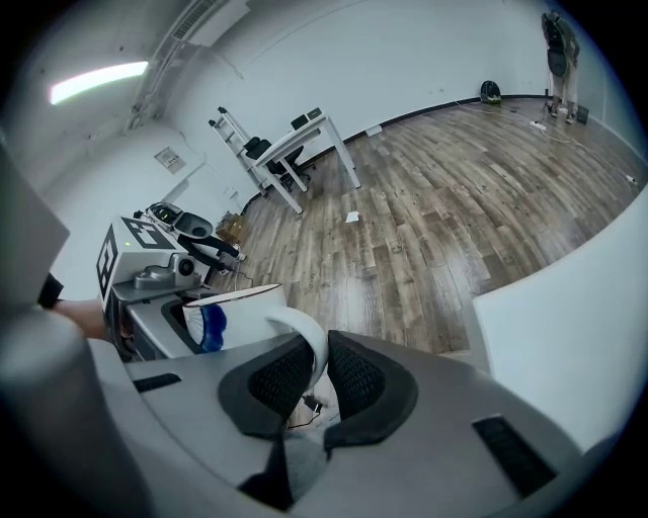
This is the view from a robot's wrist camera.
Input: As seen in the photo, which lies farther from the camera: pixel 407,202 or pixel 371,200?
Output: pixel 371,200
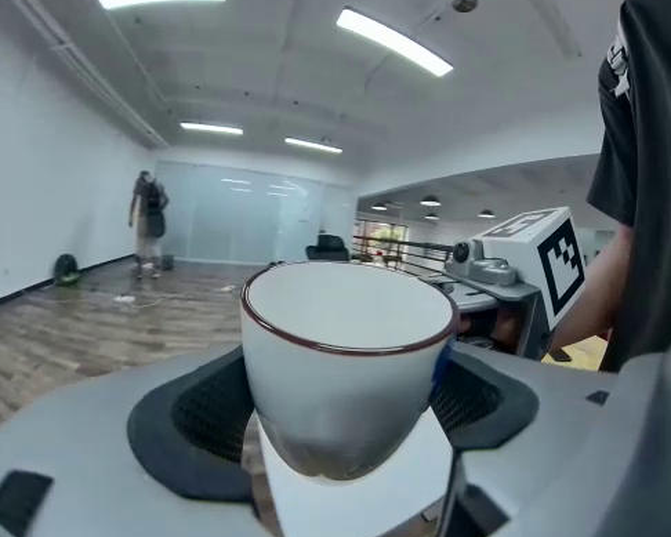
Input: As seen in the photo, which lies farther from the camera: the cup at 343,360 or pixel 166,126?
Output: pixel 166,126
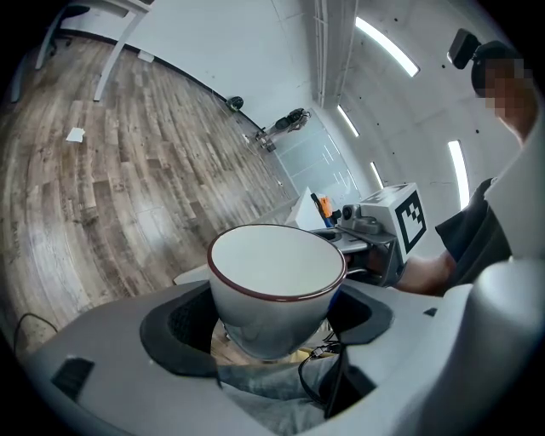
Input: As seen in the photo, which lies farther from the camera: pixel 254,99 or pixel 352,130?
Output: pixel 352,130
